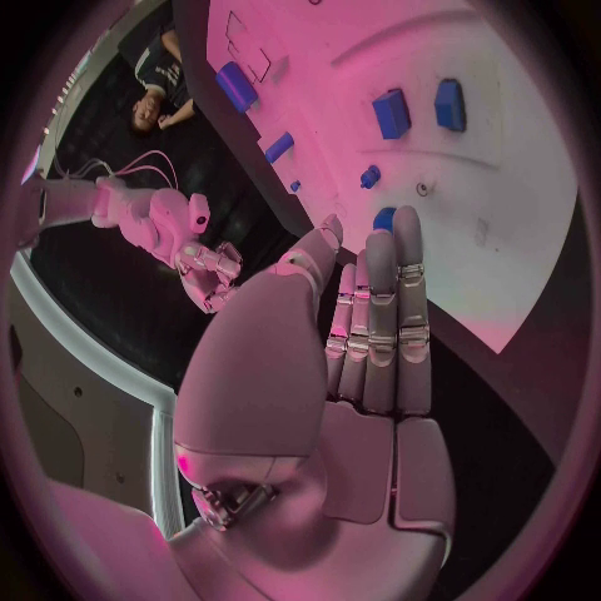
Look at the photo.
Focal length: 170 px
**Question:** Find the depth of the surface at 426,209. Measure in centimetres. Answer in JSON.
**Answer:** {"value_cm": 11.3}

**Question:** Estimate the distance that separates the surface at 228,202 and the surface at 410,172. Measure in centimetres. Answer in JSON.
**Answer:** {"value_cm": 117.7}

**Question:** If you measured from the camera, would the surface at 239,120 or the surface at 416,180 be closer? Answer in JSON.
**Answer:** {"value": "surface at 416,180"}

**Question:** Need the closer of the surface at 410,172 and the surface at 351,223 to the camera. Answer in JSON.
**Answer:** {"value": "surface at 410,172"}

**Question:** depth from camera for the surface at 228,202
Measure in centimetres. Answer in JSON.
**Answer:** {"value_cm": 101.5}

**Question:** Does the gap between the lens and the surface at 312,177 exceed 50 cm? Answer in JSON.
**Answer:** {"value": false}

